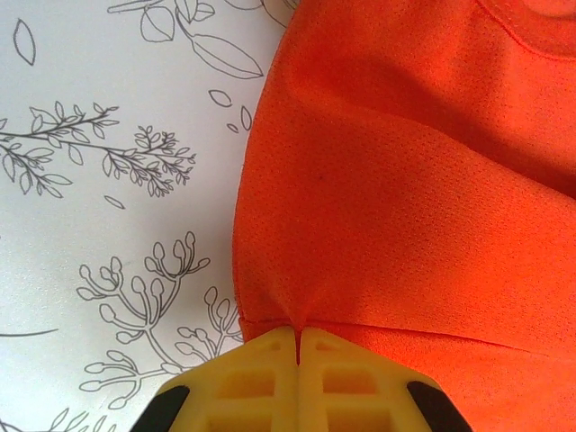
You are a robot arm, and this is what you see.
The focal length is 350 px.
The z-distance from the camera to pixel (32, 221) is 89 millimetres.
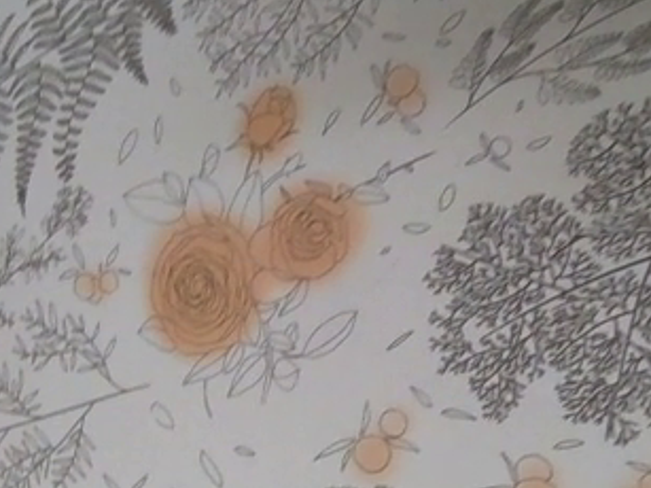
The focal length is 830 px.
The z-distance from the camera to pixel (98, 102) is 296 millimetres.
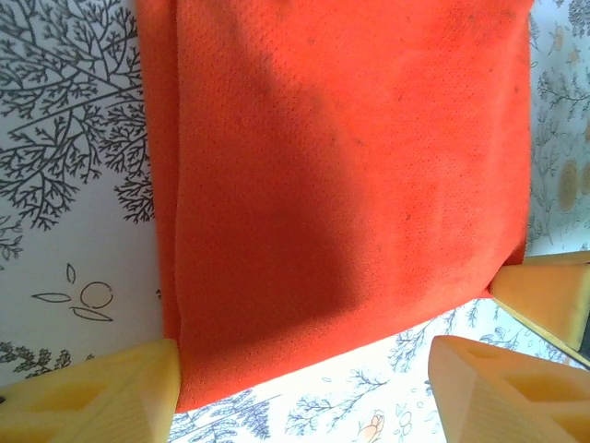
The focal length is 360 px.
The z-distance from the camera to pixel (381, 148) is 123 millimetres.
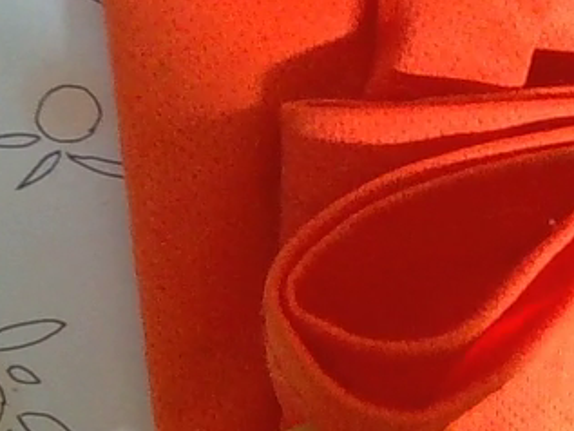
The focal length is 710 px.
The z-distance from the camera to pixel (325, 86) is 103 millimetres.
